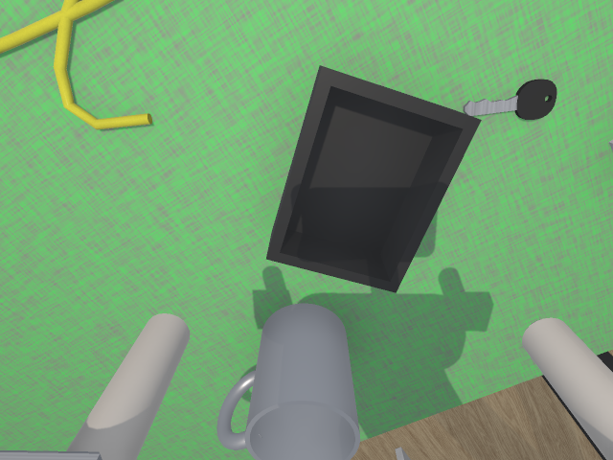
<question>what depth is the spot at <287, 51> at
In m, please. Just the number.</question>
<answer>0.206</answer>
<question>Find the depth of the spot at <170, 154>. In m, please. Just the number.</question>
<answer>0.232</answer>
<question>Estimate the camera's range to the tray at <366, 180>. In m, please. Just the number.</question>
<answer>0.236</answer>
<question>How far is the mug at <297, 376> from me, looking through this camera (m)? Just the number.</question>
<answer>0.218</answer>
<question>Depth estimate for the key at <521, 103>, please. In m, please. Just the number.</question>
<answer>0.214</answer>
